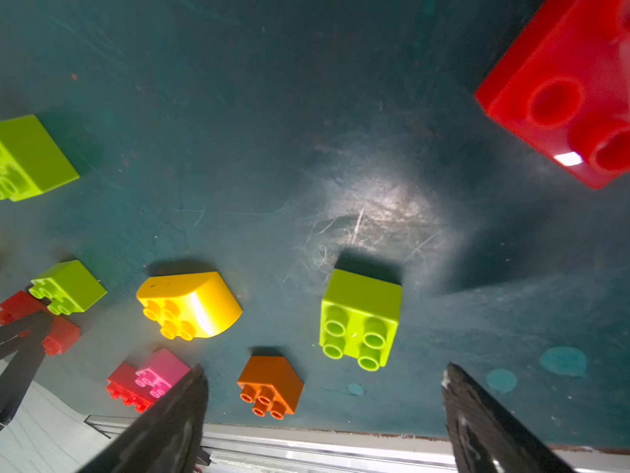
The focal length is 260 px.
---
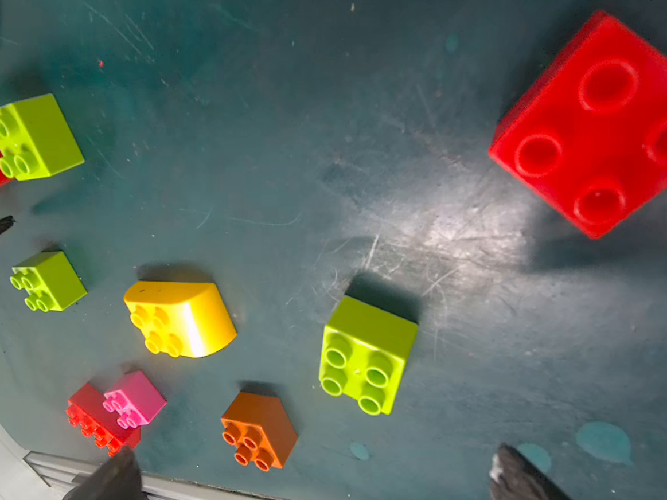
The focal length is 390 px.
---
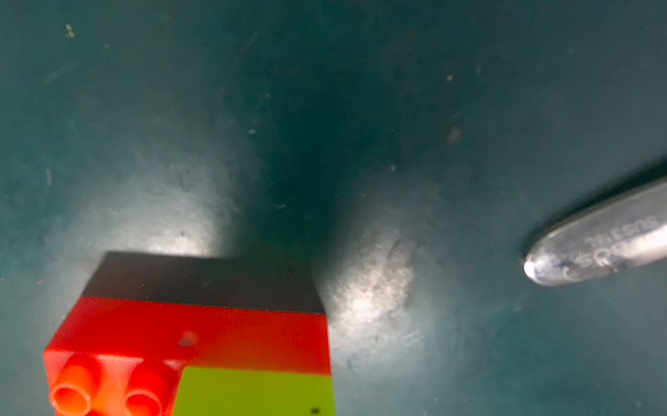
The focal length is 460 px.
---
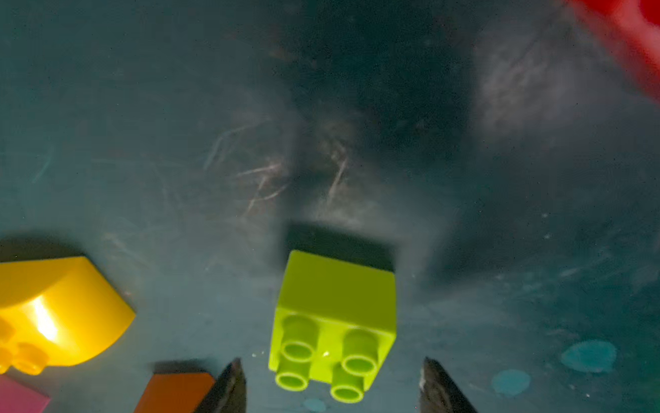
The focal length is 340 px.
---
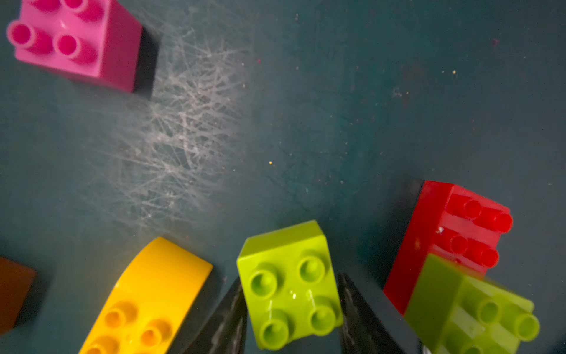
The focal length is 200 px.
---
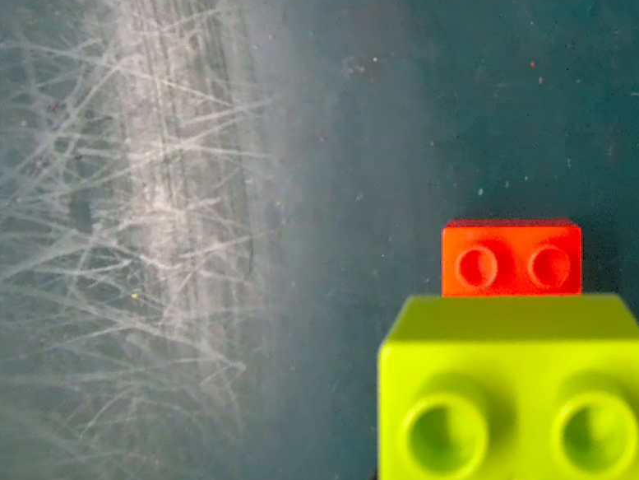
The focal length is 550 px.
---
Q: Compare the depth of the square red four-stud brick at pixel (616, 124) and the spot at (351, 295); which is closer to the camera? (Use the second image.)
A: The square red four-stud brick at pixel (616, 124).
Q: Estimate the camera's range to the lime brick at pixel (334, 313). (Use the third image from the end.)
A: Around 8.6 cm.
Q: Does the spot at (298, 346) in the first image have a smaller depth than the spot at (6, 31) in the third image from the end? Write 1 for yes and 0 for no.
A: 0
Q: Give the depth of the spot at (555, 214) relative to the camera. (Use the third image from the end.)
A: Around 8.1 cm.
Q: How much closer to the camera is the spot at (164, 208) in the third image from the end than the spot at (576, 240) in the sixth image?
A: 2.0 cm.
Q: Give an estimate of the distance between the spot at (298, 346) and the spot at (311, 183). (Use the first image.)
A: Around 10.6 cm.
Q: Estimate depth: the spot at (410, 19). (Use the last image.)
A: Around 13.8 cm.
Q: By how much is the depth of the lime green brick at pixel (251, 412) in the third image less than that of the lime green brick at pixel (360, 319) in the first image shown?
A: 2.2 cm.
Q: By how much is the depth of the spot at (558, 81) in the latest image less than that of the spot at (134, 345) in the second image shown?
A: 12.7 cm.
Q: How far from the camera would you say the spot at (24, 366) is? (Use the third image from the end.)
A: Around 11.8 cm.
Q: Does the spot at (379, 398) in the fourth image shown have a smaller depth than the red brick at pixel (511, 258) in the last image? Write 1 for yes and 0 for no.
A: 0
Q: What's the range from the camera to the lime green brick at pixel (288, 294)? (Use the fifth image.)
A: Around 7.3 cm.
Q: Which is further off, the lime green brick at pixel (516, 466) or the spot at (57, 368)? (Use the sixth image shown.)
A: The spot at (57, 368).
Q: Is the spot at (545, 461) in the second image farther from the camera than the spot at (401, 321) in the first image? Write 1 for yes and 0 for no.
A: 1
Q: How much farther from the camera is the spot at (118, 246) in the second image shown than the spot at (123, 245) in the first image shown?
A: 4.0 cm.
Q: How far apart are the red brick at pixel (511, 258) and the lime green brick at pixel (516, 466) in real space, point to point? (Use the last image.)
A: Around 5.9 cm.
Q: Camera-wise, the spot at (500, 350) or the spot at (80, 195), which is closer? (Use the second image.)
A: The spot at (500, 350).
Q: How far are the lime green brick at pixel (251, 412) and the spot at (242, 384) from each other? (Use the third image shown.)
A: Around 0.6 cm.
